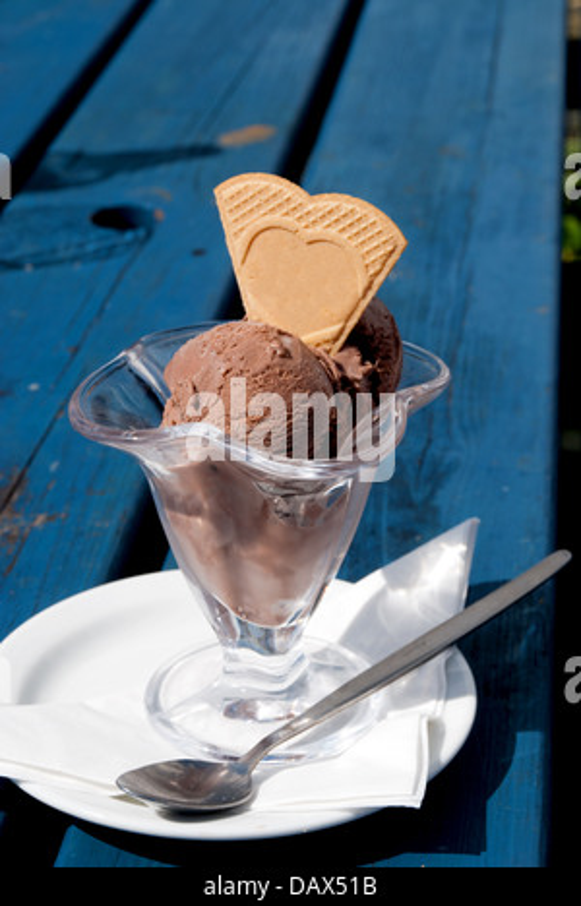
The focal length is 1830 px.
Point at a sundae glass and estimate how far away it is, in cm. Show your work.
Location: (248, 552)
Opposite edges: (206, 324), (279, 757)
Apparent size = sqrt((279 - 206)^2 + (757 - 324)^2) = 439 px
True size: about 13.2 cm
Depth = focal length * true size / apparent size = 1830 * 13.2 / 439 = 55.0 cm
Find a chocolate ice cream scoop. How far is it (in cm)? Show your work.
Location: (246, 384)
Opposite edges: (165, 378), (332, 388)
Apparent size = sqrt((332 - 165)^2 + (388 - 378)^2) = 167 px
True size: about 4.7 cm
Depth = focal length * true size / apparent size = 1830 * 4.7 / 167 = 51.5 cm
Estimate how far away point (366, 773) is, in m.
0.51
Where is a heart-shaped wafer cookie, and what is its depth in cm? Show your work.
Location: (305, 256)
Opposite edges: (215, 190), (368, 301)
Apparent size = sqrt((368 - 215)^2 + (301 - 190)^2) = 189 px
True size: about 5.6 cm
Depth = focal length * true size / apparent size = 1830 * 5.6 / 189 = 54.2 cm
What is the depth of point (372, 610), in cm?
59.5
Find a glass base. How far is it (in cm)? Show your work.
Location: (254, 713)
Opposite edges: (146, 707), (376, 705)
Apparent size = sqrt((376 - 146)^2 + (707 - 705)^2) = 230 px
True size: about 7.0 cm
Depth = focal length * true size / apparent size = 1830 * 7.0 / 230 = 55.7 cm
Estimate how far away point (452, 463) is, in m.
0.70
